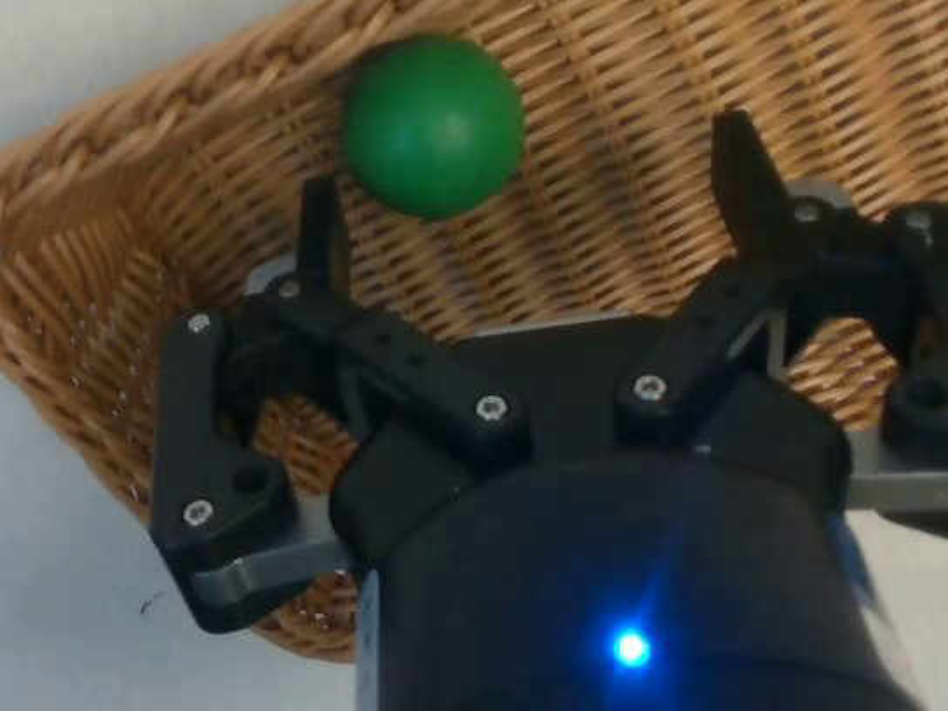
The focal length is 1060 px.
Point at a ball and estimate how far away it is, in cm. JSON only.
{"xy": [431, 126], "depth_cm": 23.7}
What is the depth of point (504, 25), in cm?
26.5
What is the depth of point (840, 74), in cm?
27.3
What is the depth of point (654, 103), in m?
0.278
